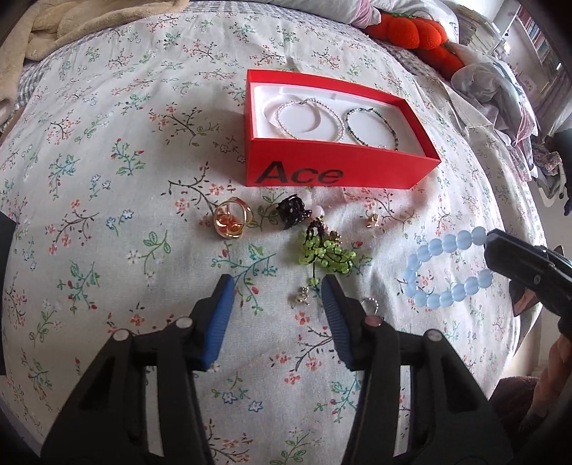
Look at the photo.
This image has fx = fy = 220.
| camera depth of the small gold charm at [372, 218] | 17.9 centimetres |
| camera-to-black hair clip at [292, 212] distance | 15.8 centimetres |
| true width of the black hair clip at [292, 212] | 2.0 centimetres |
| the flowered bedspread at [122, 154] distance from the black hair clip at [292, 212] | 16.1 centimetres |
